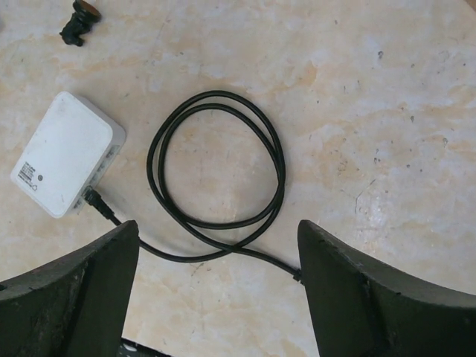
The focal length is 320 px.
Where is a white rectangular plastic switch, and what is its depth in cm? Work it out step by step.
Pixel: (76, 141)
Opposite edges: (35, 201), (97, 108)
Size in the image = sqrt((97 - 35)^2 + (201 - 108)^2) = 112 px
Real size ≈ 10.6 cm
Distance from the camera = focal length * real size / size in the image = 320 * 10.6 / 112 = 30.3 cm
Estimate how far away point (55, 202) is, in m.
0.295
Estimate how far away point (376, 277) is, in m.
0.082
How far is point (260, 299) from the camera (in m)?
0.283
